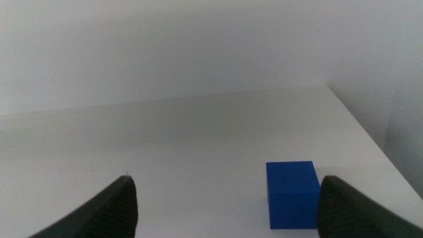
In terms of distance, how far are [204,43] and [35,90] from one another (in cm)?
38.6

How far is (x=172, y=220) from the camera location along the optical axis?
345 mm

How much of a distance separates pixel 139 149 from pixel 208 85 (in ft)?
0.77

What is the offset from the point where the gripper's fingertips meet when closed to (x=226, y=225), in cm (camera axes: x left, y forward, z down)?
(-1.0, 21.5, 8.7)

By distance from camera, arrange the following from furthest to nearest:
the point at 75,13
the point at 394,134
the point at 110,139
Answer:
the point at 394,134, the point at 75,13, the point at 110,139

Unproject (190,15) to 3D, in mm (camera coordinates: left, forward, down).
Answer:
(42, 586, -201)

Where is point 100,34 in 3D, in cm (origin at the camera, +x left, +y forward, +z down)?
(22.3, 60.4, -16.9)

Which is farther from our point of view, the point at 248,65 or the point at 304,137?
the point at 248,65

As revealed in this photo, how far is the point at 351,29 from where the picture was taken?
59.6 centimetres

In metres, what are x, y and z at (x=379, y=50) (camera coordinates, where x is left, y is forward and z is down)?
(-0.342, 0.615, -0.139)

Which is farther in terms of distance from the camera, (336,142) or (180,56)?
(180,56)

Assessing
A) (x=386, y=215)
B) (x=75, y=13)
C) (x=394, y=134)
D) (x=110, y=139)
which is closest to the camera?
(x=386, y=215)

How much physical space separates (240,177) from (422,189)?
0.42 meters

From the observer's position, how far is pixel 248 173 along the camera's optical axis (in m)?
0.41

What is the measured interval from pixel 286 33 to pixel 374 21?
16.9 centimetres

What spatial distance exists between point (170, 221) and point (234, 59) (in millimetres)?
384

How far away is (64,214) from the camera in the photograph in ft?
1.21

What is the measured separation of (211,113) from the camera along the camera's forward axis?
1.909 feet

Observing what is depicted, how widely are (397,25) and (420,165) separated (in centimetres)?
27.9

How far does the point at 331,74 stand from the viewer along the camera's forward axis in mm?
640

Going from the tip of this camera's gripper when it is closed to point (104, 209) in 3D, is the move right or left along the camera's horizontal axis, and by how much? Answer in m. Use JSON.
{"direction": "left", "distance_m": 0.038}

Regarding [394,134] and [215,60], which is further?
[394,134]

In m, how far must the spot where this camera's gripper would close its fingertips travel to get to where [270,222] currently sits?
0.22

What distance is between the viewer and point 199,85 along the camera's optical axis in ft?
2.15

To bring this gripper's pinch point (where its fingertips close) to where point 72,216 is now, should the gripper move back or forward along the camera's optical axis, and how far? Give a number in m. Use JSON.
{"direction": "back", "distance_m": 0.034}

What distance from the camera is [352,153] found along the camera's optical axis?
0.43 meters

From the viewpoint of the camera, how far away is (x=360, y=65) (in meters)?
0.63
